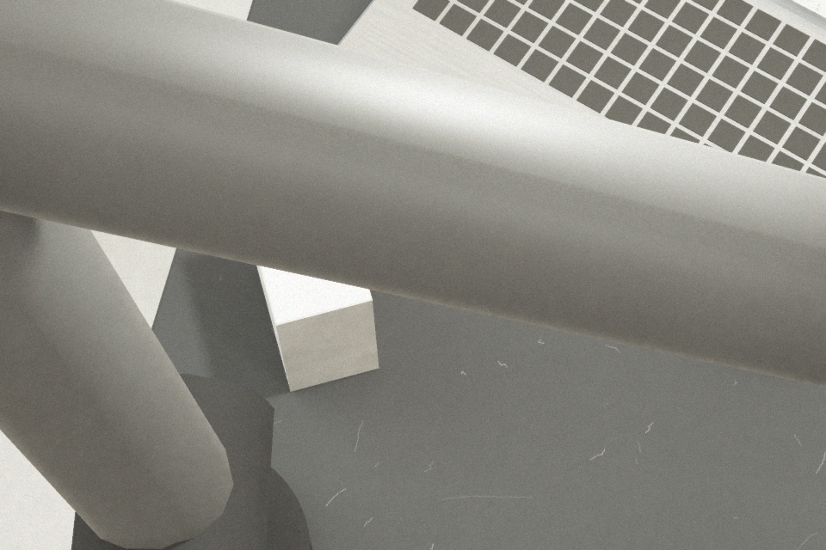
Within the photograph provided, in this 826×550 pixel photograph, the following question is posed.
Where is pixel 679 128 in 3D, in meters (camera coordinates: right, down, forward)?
(0.153, -0.084, 1.071)

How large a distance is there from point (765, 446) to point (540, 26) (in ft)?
0.923

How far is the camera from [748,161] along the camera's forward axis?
23.90 inches

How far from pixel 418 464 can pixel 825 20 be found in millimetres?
357

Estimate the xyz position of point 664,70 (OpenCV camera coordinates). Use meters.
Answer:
(0.146, -0.119, 1.086)

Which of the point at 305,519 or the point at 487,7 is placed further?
the point at 487,7

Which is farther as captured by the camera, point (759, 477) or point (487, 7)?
point (487, 7)

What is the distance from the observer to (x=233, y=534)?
843 mm

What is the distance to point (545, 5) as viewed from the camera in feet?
3.628

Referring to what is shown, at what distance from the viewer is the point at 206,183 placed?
1.695 ft

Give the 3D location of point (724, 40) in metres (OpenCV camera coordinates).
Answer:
(0.182, -0.137, 1.094)

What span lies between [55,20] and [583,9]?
0.645 metres

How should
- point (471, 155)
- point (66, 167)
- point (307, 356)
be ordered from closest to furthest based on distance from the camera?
point (66, 167)
point (471, 155)
point (307, 356)

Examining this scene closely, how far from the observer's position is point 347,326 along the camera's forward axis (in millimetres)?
962

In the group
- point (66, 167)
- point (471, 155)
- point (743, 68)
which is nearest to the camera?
point (66, 167)

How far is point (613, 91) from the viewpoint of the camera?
3.550 ft

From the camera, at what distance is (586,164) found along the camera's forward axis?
1.854ft

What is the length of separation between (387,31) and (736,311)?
546 mm

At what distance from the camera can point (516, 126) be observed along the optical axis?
558 millimetres

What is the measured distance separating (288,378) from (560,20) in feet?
0.902

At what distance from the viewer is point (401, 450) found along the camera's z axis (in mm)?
1007

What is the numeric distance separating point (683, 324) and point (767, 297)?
2.8 cm

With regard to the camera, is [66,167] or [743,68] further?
[743,68]
